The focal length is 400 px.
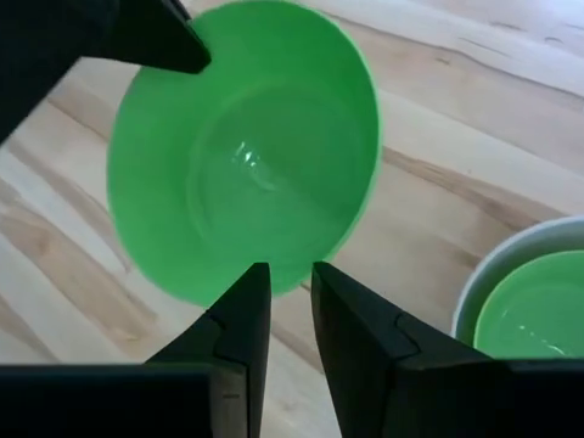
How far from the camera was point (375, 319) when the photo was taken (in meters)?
0.073

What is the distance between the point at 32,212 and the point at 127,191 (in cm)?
28.3

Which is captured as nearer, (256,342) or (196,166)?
(256,342)

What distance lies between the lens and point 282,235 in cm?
18.1

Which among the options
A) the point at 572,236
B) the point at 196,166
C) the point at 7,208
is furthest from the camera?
the point at 7,208

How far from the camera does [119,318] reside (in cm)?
33.6

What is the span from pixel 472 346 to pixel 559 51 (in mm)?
246

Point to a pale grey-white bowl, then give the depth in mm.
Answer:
(554, 243), 228 mm

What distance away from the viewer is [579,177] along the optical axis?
295mm

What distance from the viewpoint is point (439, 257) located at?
0.299 meters

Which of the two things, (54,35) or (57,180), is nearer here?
(54,35)

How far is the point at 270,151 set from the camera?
18.9 centimetres

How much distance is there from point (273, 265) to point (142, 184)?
73 mm

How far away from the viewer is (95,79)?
416 millimetres

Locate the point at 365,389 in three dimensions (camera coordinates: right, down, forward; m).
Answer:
(0.013, 0.030, 0.070)

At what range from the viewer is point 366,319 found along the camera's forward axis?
7.3 cm

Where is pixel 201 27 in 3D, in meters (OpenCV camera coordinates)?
(-0.038, -0.081, 0.163)

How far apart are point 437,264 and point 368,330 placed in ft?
0.813
